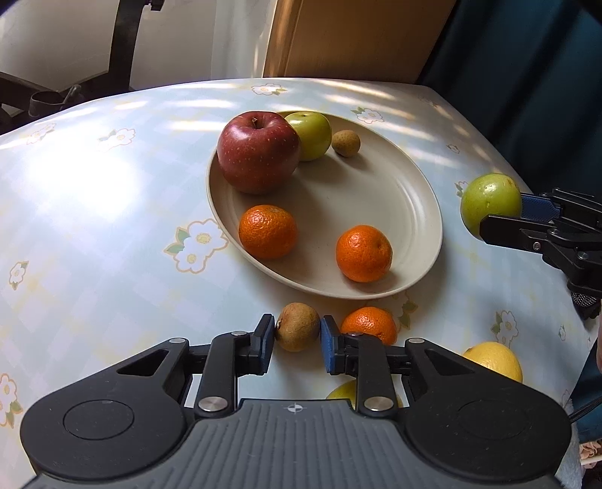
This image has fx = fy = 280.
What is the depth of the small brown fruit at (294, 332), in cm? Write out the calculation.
True span ≈ 2.7 cm
Edge pixels: (287, 350), (307, 305)
Apparent span = √((307 - 287)² + (350 - 305)²) = 49 px
Depth = focal length · true span / apparent span = 280 · 2.7 / 49 = 15.4 cm
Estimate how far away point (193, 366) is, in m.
0.09
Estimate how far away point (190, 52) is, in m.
0.72
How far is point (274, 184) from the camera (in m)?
0.20
